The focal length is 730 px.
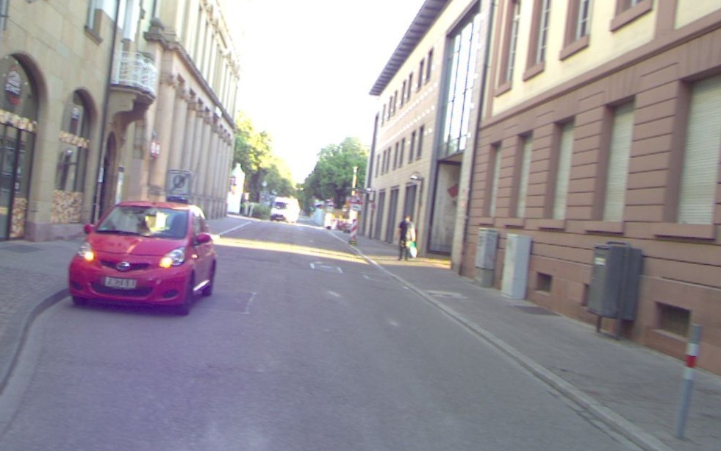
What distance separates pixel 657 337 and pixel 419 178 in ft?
72.1

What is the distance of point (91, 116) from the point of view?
61.7 feet

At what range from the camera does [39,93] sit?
14712 millimetres

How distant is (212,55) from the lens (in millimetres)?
41125

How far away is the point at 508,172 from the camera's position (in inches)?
819

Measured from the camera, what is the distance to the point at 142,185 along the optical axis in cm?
2732

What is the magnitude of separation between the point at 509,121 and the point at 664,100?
8.67 meters

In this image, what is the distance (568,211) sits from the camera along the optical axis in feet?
53.0

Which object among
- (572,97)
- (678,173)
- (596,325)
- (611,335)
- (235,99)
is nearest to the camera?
(678,173)

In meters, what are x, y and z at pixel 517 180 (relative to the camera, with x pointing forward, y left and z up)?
(20.31, -4.06, 1.16)

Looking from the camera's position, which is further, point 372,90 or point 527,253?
point 372,90

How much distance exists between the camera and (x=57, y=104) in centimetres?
1545

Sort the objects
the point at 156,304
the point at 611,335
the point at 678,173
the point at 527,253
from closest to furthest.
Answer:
the point at 156,304 → the point at 678,173 → the point at 611,335 → the point at 527,253

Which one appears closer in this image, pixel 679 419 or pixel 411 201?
pixel 679 419

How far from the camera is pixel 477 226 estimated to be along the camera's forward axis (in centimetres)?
2347

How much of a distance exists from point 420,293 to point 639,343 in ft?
19.7

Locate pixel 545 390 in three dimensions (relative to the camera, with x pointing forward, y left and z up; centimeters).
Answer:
(841, -196, -172)

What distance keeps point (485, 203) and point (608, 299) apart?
10.6 meters

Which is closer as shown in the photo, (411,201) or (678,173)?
(678,173)

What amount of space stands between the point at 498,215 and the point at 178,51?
1475 centimetres

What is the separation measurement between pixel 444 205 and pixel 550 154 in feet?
49.8

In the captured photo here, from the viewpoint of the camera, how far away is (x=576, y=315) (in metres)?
15.0

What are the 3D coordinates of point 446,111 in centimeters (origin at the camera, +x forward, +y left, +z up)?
(3268, -362, 479)
